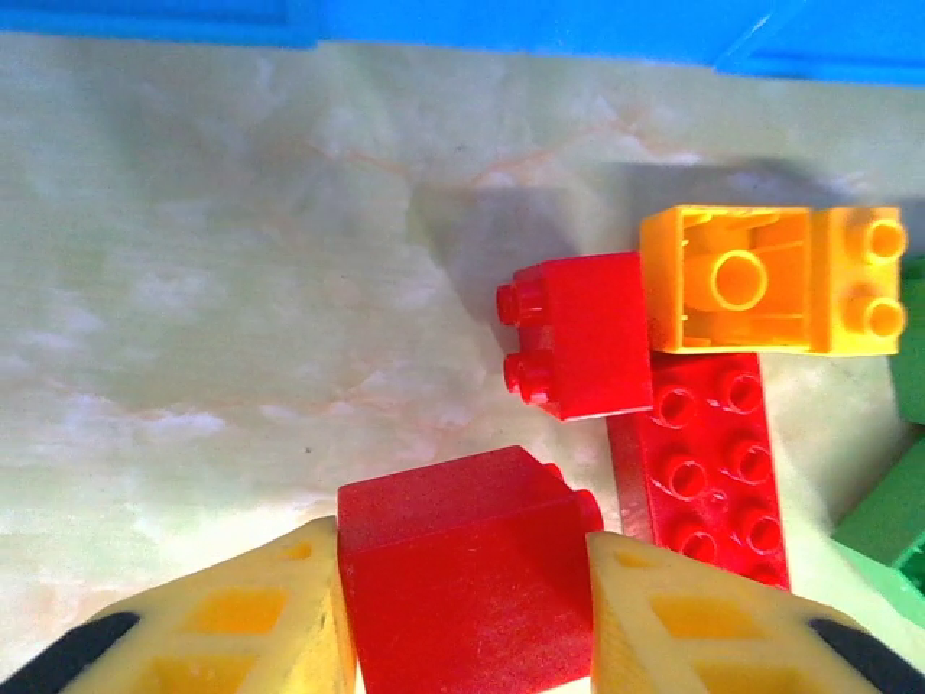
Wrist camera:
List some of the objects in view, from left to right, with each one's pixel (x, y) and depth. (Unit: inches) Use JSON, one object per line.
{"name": "orange toy brick", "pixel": [717, 278], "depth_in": 5.0}
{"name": "orange toy brick", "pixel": [856, 310], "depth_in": 4.6}
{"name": "green toy brick", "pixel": [883, 538], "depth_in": 5.4}
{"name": "green toy brick", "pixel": [908, 365], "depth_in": 5.8}

